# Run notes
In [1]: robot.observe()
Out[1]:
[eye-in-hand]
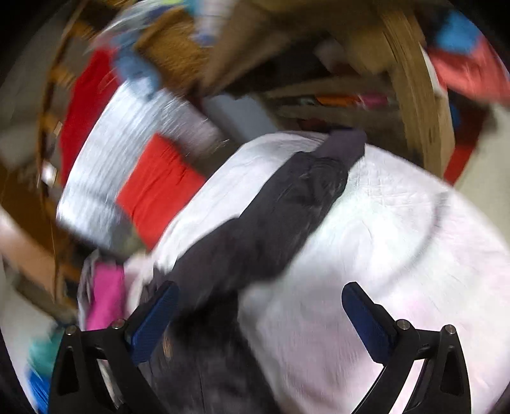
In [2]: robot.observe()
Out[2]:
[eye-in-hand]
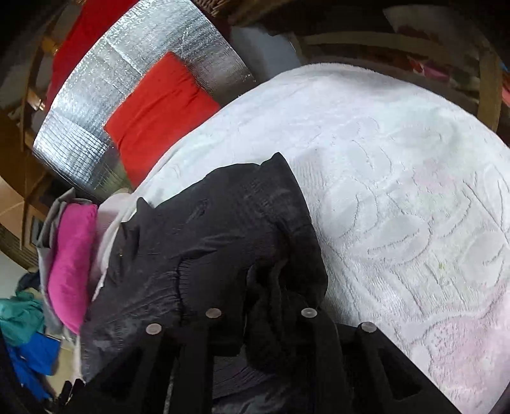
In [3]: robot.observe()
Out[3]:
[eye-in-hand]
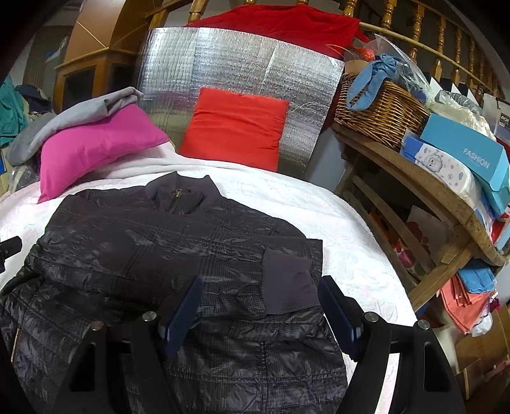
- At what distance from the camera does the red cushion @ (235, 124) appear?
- That's 70.2 centimetres.
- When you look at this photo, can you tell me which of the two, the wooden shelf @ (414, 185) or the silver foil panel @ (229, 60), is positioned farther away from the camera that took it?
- The silver foil panel is further.
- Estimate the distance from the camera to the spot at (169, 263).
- Depth: 21.4 centimetres.
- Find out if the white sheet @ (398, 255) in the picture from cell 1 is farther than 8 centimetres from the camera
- Yes
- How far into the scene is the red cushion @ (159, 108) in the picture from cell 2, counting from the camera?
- Depth: 48.6 centimetres.
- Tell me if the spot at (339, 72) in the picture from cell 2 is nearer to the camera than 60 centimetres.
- Yes
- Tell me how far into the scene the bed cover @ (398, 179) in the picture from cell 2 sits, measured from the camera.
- 12.4 centimetres from the camera.
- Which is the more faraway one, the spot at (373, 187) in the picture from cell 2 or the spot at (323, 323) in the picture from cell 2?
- The spot at (373, 187) in the picture from cell 2 is farther.
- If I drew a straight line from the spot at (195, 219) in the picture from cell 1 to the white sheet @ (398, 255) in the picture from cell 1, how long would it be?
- 48.4 centimetres or so.
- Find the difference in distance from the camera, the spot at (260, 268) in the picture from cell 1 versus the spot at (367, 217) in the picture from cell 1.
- It's 3.4 centimetres deeper.
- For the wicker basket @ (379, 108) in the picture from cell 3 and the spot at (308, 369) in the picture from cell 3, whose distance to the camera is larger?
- My answer is the wicker basket @ (379, 108) in the picture from cell 3.
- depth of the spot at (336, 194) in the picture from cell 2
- The depth is 15.0 centimetres.
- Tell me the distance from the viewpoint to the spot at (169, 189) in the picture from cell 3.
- I'd estimate 37.1 centimetres.
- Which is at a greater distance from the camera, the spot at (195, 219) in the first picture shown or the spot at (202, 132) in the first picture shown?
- That's the spot at (202, 132) in the first picture shown.
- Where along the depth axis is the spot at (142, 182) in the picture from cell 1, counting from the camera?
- Estimated at 74.2 centimetres.
